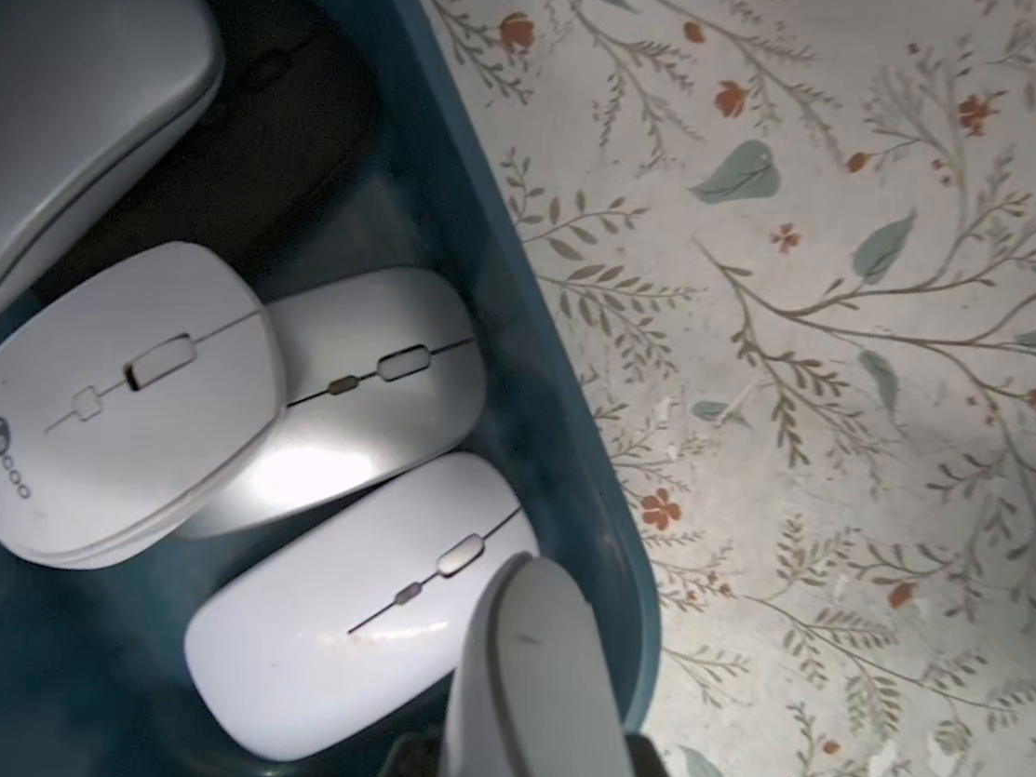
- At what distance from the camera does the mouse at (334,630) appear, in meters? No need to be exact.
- I'd say 0.18 meters.
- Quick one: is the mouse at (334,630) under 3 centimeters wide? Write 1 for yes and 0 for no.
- 0
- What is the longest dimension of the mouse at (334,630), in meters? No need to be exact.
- I'd guess 0.11 meters.
